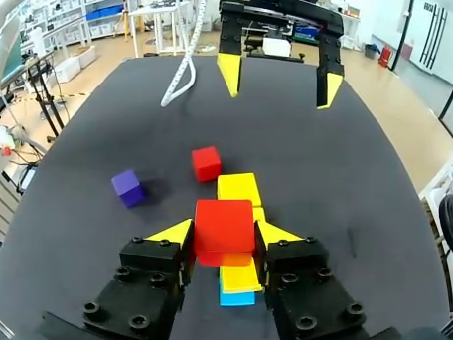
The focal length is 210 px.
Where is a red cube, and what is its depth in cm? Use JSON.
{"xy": [207, 162], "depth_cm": 25.6}
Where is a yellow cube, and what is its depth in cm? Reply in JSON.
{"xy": [232, 187], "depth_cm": 16.2}
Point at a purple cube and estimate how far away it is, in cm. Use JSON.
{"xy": [127, 185], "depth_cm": 22.2}
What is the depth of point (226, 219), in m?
0.098
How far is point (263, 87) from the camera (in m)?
0.452
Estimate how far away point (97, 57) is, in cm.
260.4
